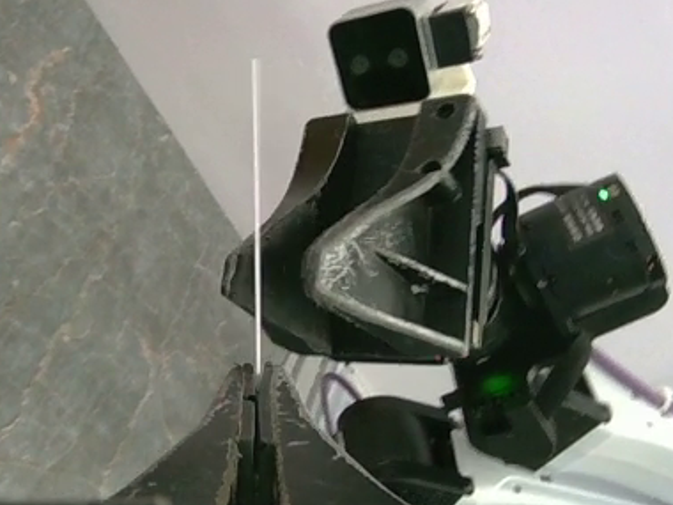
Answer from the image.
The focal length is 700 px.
Is the surface at [401, 369] more remote from the camera than the surface at [340, 289]? Answer: yes
Is the surface at [280, 383] more remote from the camera than the surface at [663, 362]? Answer: no
Is the surface at [328, 319] more remote from the camera than the surface at [475, 472]? Answer: no
